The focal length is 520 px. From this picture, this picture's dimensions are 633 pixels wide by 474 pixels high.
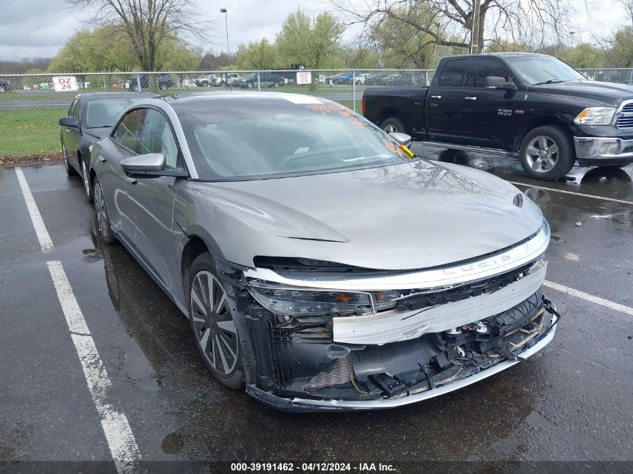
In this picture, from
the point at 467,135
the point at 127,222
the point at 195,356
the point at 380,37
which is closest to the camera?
the point at 195,356

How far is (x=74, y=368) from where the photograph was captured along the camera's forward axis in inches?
130

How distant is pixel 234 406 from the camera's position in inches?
112

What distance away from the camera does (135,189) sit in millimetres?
4152

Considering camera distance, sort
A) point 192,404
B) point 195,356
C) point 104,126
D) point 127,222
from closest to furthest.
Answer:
point 192,404
point 195,356
point 127,222
point 104,126

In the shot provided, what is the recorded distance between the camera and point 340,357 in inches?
93.9

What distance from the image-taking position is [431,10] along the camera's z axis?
2439cm

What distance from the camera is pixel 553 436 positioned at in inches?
101

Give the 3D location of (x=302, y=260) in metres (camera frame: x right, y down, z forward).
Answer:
(-0.07, 0.11, 2.42)

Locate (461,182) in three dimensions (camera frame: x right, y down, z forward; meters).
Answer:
(0.96, -0.36, 3.44)

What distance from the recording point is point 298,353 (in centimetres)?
240

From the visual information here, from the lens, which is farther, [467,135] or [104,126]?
[467,135]

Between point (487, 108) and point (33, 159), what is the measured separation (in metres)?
10.0

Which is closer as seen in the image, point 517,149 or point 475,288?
point 475,288

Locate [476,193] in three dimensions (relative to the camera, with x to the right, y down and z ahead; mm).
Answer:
(992, -269, 3209)

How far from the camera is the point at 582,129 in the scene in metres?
7.75

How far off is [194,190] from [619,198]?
6.43m

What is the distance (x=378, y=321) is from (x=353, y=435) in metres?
0.68

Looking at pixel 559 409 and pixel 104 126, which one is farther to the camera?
pixel 104 126

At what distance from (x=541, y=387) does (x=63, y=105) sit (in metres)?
16.3

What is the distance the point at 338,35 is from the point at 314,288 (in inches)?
1368

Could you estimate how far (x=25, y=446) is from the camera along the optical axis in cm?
257

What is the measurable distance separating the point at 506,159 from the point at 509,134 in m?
2.04
